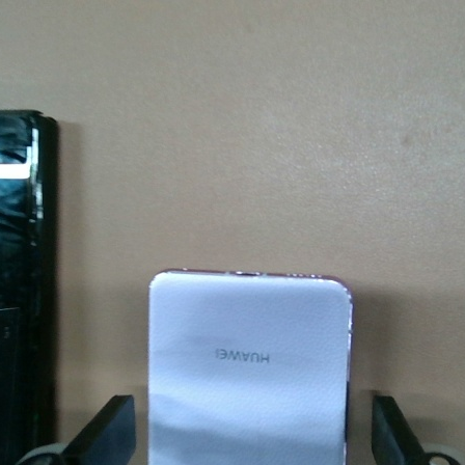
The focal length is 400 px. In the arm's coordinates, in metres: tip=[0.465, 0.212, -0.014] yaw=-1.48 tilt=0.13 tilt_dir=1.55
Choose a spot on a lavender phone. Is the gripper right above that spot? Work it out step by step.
Lavender phone: pixel (246, 378)
Spot straight below the gripper: (254, 405)
Offset right in the picture ≈ 0.003 m
Offset up in the picture ≈ 0.020 m
Picture right, in the arm's axes = (cos(yaw), sin(yaw)) = (cos(-1.48), sin(-1.48)) = (0.091, -0.996)
Picture up, in the arm's axes = (-sin(yaw), cos(yaw)) = (0.996, 0.091)
Move = offset right * picture right + offset up * picture up = 0.003 * (0.091, -0.996) + 0.020 * (0.996, 0.091) = (0.020, -0.001) m
New position = tip + move = (0.465, 0.212) + (0.020, -0.001) = (0.485, 0.211) m
Distance to move = sqrt(0.020^2 + (-0.001)^2) = 0.02002 m
Lined up (within 0.02 m)? 0.02002 >= 0.02, so no
